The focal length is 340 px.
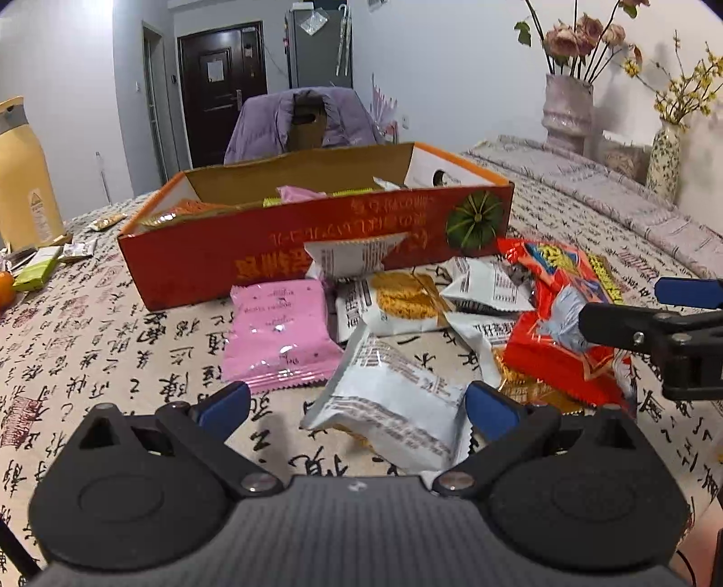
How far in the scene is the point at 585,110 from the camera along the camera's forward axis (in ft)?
1.844

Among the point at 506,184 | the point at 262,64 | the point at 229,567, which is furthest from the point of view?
the point at 262,64

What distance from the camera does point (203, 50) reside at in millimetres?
3189

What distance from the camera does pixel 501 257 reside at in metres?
0.293

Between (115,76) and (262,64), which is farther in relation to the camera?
(262,64)

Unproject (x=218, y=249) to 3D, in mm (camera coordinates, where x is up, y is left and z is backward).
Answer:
(37, 101, -226)

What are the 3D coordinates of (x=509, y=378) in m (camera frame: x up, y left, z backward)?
(-0.039, -0.076, -0.155)

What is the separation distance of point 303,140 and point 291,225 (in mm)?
1067

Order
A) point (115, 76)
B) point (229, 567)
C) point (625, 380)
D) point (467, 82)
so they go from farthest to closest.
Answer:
1. point (115, 76)
2. point (467, 82)
3. point (625, 380)
4. point (229, 567)

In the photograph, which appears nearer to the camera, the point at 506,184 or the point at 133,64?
the point at 506,184

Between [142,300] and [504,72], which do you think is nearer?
[142,300]

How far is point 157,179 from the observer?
110.06 inches

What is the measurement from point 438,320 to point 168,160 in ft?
13.201

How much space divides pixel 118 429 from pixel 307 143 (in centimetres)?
124.9

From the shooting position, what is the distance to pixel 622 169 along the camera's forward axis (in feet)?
1.700

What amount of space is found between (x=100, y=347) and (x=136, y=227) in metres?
0.101

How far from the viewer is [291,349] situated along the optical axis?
0.178 metres

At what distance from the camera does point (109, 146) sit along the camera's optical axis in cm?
188.9

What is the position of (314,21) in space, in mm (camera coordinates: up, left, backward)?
(2436, 390, -2178)

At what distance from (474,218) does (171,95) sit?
14.820 feet

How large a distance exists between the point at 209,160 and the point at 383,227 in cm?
474.4

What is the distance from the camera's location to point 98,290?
0.909ft

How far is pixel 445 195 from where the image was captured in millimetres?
247
